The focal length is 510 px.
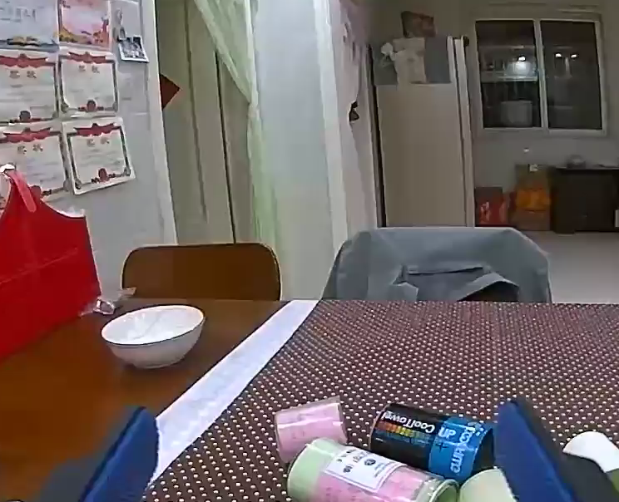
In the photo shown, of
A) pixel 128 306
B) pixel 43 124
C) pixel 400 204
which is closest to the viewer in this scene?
pixel 128 306

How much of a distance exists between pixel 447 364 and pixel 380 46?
3686 millimetres

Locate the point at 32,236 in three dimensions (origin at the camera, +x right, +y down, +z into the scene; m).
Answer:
(-0.539, -0.033, 0.897)

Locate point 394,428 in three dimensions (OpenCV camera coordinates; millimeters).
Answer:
(77, 160, 440)

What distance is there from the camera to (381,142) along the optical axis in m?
3.987

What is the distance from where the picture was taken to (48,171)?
1.198 m

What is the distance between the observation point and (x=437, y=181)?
12.909 ft

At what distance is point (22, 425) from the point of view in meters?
0.581

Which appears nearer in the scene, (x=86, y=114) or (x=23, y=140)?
(x=23, y=140)

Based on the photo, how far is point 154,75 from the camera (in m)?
1.660

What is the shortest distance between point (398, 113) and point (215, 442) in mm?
3670

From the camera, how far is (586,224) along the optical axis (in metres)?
4.387

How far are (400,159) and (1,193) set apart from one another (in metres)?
3.332

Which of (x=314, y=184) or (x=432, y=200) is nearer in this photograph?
(x=314, y=184)

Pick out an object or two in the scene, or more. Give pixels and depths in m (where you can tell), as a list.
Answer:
- wooden table (54, 401): 0.650 m
- white bowl (154, 336)
- pink-and-green can (374, 496): 0.349 m
- red bag (8, 272): 0.839 m

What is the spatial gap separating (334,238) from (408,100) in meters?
1.735

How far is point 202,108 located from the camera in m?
2.486

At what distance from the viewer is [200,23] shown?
7.783ft
